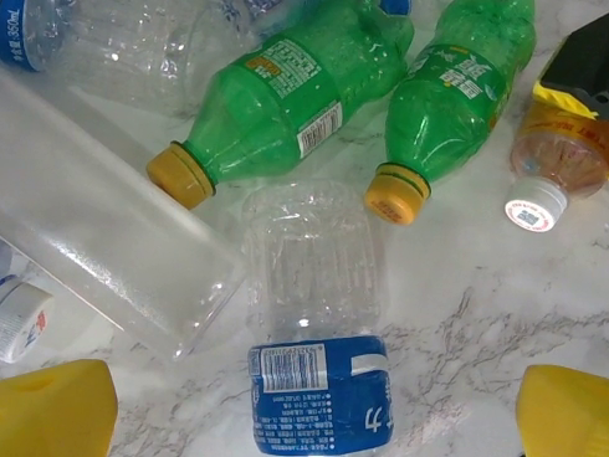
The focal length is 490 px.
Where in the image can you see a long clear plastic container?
(65, 201)

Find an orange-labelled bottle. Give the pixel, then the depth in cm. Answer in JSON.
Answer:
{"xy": [552, 154], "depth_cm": 27.9}

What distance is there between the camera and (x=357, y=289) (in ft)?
0.772

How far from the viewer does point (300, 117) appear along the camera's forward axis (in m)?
0.231

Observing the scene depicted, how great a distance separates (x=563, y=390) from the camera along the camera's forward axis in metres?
0.077

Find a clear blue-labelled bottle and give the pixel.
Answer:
[316,375]

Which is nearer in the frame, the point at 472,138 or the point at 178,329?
the point at 178,329

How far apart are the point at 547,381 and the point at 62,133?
8.35 inches

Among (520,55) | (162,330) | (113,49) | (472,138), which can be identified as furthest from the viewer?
(520,55)

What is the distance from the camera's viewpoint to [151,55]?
0.764 ft

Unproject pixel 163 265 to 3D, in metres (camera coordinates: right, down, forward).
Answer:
(-0.059, 0.015, 0.203)

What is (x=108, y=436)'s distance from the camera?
95 millimetres

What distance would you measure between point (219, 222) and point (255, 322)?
0.196 feet

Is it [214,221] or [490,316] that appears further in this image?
[490,316]

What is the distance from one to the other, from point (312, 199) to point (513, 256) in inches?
5.91

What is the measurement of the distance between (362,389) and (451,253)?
12.7 centimetres

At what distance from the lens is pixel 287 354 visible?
20.2 centimetres

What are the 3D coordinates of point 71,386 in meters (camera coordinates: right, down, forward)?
(-0.039, 0.026, 0.080)

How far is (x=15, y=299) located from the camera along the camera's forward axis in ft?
0.645

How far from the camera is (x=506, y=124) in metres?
0.331
